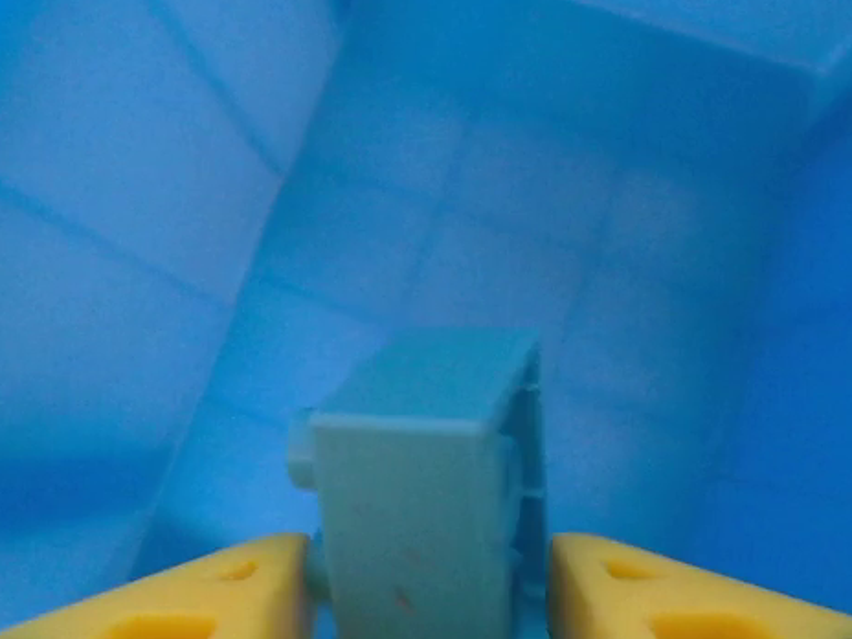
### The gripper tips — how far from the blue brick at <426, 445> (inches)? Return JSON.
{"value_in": 1.2}

